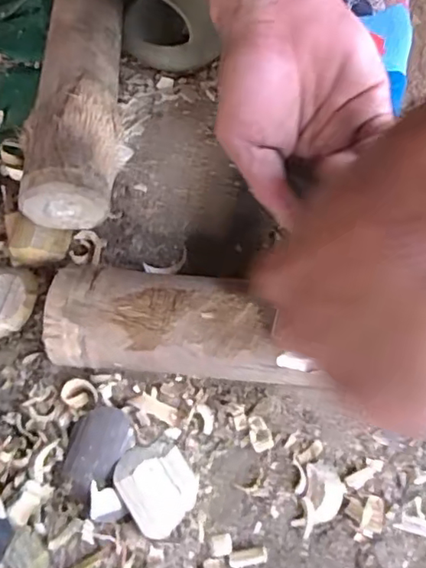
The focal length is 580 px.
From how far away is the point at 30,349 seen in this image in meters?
0.443

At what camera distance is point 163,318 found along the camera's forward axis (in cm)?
39.9

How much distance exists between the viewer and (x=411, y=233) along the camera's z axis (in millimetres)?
141

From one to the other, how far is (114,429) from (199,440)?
0.187 ft

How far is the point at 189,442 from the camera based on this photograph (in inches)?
15.84

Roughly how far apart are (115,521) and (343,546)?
144mm

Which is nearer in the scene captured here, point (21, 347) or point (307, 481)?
point (307, 481)

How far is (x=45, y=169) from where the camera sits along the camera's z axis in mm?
420

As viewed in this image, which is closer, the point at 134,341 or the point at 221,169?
the point at 134,341

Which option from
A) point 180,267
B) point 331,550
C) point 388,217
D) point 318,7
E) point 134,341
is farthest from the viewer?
point 180,267

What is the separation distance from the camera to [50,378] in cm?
42.9

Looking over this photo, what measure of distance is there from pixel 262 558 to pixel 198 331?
147mm

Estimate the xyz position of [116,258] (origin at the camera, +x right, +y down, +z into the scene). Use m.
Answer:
(-0.075, -0.021, 0.465)

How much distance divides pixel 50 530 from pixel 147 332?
0.137 metres

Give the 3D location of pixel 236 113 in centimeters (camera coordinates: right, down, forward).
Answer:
(1.2, -8.5, 28.2)

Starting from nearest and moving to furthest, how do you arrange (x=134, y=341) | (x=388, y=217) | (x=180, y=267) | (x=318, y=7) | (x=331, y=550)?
(x=388, y=217)
(x=318, y=7)
(x=331, y=550)
(x=134, y=341)
(x=180, y=267)

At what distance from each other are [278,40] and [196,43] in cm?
28.5

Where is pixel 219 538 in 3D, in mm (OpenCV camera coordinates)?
(5, 162, 379)

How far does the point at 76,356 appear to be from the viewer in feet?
1.365

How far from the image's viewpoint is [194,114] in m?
0.526

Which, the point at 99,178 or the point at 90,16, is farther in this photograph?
the point at 90,16

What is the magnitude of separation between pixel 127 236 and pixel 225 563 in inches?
9.75

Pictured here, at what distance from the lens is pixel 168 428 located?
1.331 feet
